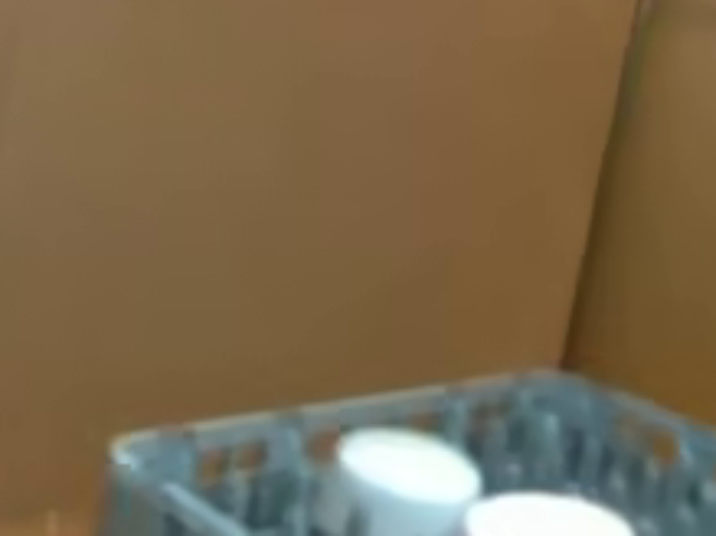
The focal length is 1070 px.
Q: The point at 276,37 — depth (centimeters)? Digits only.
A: 77.9
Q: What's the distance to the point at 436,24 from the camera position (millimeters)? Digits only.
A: 891
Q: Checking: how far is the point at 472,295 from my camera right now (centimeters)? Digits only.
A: 101.7
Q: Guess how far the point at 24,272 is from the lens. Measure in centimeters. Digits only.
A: 69.0
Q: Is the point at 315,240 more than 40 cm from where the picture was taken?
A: Yes.
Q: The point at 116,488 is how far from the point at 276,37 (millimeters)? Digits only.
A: 350
